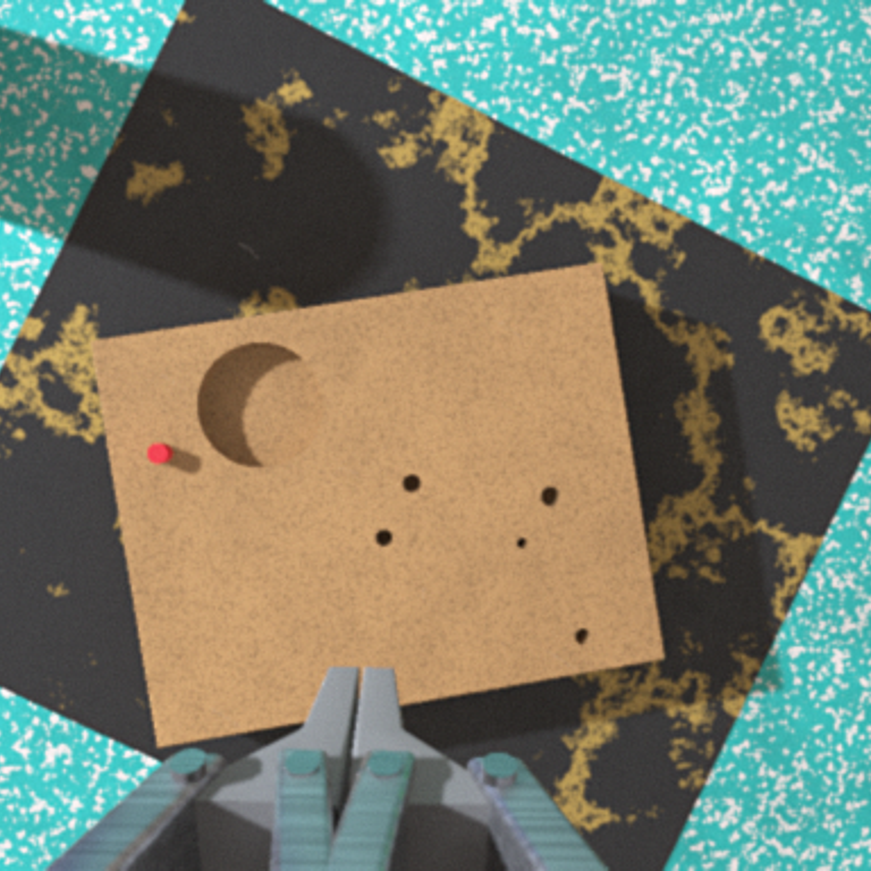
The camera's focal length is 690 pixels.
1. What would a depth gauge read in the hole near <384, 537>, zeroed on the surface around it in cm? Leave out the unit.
1.0
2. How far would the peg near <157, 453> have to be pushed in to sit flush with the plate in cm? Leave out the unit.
0.6
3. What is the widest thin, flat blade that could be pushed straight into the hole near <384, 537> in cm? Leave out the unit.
0.7
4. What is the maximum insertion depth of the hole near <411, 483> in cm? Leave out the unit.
1.0
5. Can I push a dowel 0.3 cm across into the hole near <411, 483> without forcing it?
yes
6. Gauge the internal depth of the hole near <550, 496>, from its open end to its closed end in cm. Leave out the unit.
0.9
